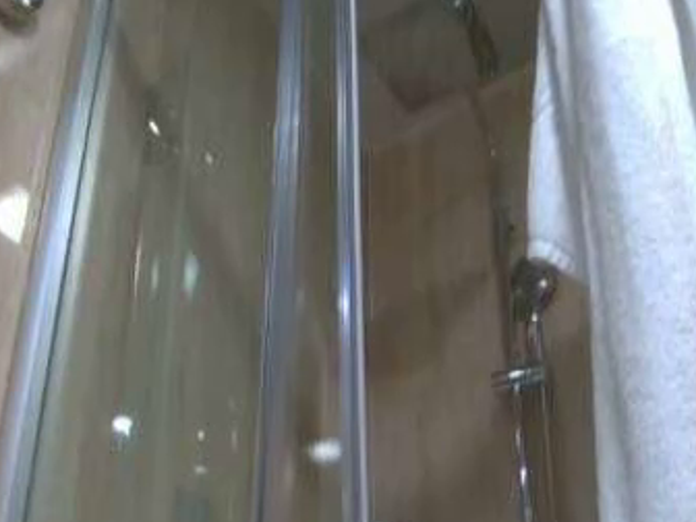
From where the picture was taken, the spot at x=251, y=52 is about 86.5 cm away.
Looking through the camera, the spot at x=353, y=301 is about 63.7 cm away.
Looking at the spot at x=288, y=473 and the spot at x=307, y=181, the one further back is the spot at x=307, y=181.
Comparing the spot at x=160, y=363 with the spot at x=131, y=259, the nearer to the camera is the spot at x=160, y=363.
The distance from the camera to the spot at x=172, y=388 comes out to 72.5 cm.
